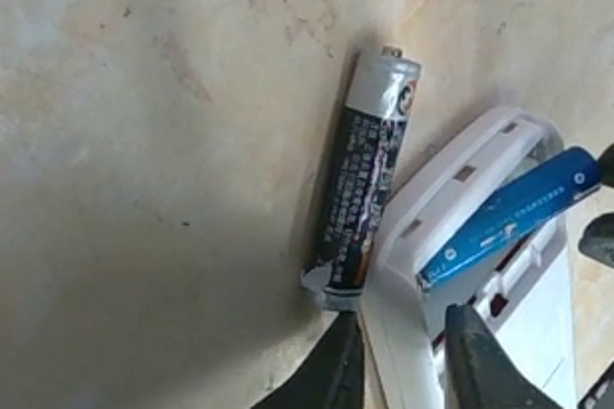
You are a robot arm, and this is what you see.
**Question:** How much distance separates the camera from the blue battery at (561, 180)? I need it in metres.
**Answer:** 0.168 m

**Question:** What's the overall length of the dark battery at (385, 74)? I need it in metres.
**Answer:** 0.044 m

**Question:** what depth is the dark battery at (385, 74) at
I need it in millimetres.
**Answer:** 133 mm

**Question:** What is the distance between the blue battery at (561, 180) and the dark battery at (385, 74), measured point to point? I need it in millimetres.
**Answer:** 51 mm

